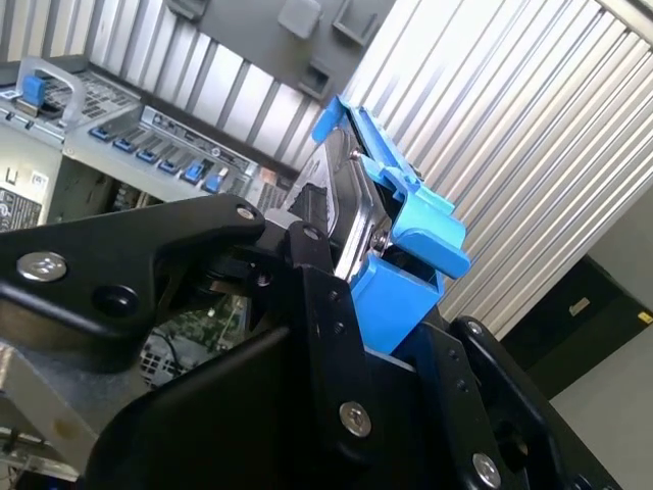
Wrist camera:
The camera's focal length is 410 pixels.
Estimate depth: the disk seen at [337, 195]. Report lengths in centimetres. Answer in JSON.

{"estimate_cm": 14.6}

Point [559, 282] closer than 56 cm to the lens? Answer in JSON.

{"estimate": false}

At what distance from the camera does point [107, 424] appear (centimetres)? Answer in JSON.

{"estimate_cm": 6.1}

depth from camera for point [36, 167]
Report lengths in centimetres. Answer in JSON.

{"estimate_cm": 33.3}

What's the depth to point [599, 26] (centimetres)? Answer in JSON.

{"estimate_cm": 45.3}

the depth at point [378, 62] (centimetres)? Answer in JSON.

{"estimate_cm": 46.9}

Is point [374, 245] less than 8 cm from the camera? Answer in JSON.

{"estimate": false}

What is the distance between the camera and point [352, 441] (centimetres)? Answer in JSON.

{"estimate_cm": 6.3}

